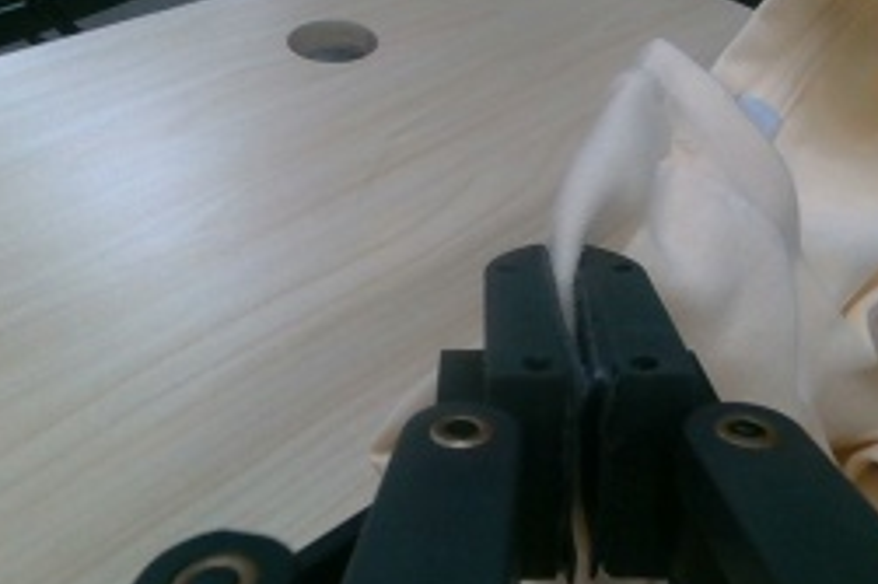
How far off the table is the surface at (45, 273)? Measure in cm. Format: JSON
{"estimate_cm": 0.0}
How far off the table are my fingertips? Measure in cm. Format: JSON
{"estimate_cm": 12.2}
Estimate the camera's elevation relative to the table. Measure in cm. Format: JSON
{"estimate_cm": 20.2}
